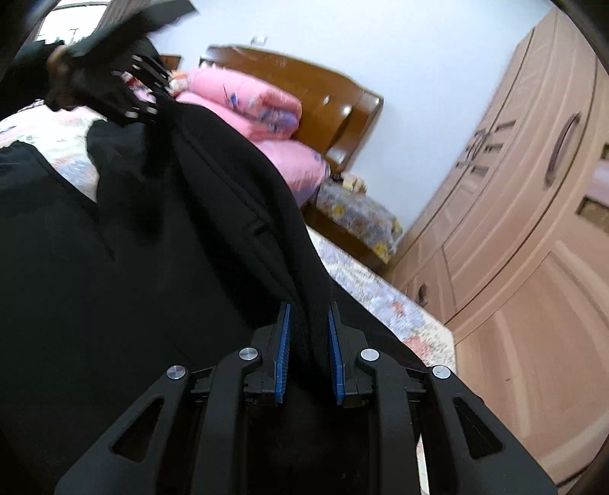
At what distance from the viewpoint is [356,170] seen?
5.077 ft

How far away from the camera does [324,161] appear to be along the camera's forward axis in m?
1.335

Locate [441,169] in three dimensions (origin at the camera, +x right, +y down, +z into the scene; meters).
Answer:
(0.885, -0.538, 1.285)

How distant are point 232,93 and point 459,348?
4.367 feet

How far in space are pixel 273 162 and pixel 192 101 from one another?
0.706 m

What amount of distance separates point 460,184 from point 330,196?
0.699 m

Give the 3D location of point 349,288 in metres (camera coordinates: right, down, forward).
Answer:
(0.056, 0.048, 0.298)

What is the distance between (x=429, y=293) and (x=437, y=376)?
2.100 feet

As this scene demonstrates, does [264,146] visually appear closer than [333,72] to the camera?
Yes

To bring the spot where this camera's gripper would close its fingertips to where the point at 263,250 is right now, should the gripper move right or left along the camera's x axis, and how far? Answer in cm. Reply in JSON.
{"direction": "left", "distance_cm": 2.6}

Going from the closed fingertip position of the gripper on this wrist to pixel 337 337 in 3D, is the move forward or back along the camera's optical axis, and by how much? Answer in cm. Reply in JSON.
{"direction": "back", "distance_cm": 4.5}

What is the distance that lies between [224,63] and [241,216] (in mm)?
2216

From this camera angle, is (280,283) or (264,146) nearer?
(280,283)

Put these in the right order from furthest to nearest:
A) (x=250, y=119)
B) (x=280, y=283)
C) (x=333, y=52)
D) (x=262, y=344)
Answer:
(x=333, y=52)
(x=250, y=119)
(x=280, y=283)
(x=262, y=344)

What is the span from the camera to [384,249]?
1.229 metres

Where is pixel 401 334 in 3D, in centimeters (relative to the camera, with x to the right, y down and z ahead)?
(12.3, 10.6, 27.2)

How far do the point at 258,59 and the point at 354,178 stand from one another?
4.168 ft

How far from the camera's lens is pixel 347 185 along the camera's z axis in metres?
1.459

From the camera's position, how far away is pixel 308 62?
1308 millimetres

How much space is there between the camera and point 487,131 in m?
0.809

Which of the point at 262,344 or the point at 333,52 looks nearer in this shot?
the point at 262,344

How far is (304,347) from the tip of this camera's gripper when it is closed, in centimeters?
1.9

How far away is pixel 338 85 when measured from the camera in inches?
50.46

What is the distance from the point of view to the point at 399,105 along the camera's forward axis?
124.2cm

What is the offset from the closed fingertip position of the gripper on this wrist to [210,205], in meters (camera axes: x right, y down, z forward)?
(-0.065, -0.068, 0.019)

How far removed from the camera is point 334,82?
4.219 feet

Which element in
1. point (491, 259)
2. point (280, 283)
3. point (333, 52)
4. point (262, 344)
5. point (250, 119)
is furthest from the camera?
point (333, 52)
